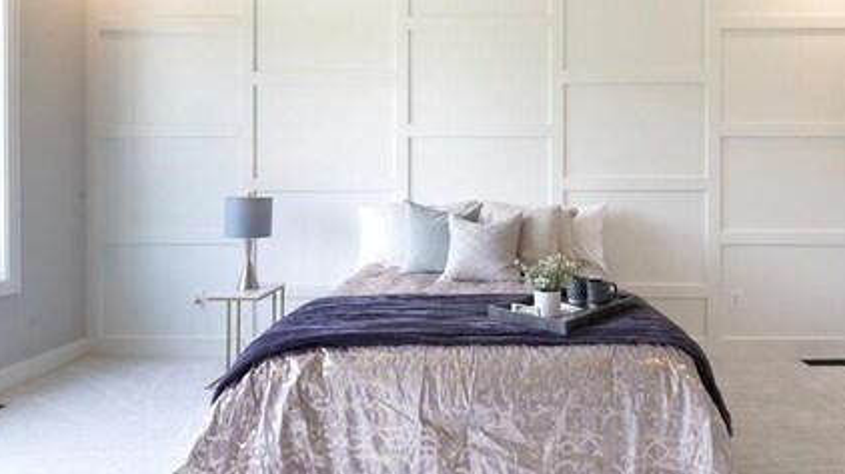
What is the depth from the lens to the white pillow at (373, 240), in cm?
388.1
